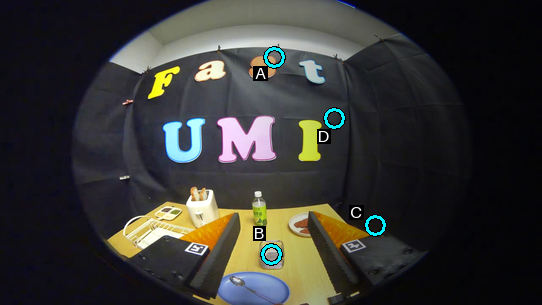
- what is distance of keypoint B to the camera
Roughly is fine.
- 379 millimeters
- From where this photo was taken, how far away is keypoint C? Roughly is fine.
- 645 millimeters
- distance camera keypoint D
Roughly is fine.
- 889 millimeters
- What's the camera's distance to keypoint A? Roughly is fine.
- 781 millimeters
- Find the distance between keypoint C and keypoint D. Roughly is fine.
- 930 millimeters
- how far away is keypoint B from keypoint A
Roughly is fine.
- 1331 millimeters
